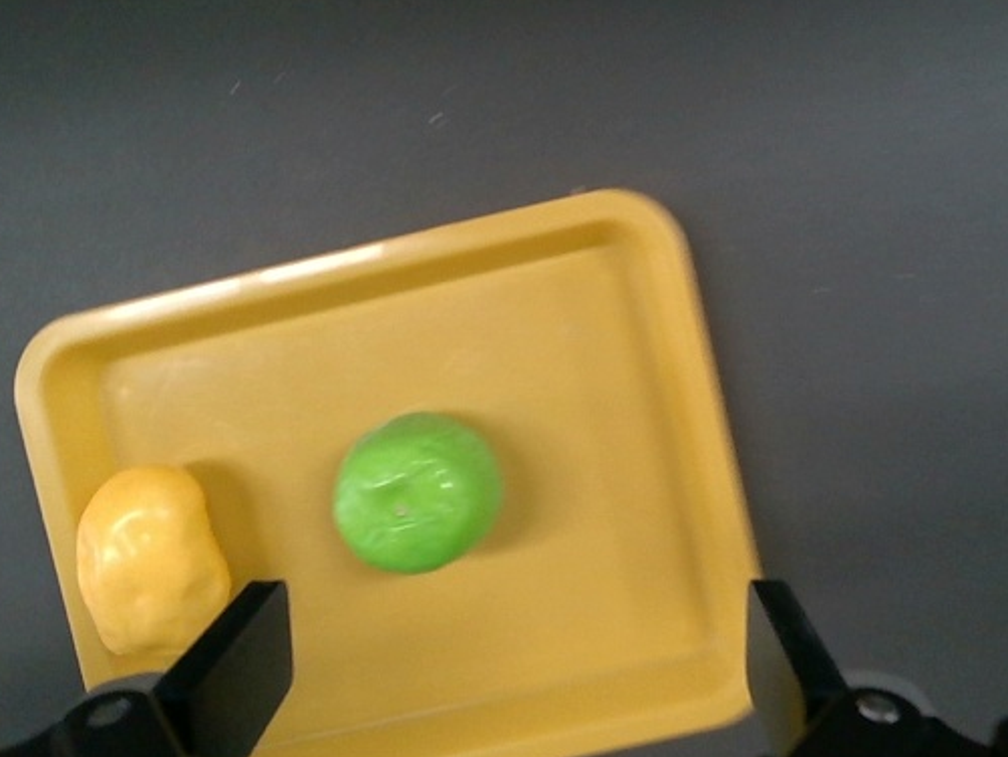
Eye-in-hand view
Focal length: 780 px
> Reading the picture like a line of English text, which of the green apple or the yellow potato would you reach first?
the yellow potato
> After turning the image 90 degrees clockwise, is the yellow potato above or below the green apple?
above
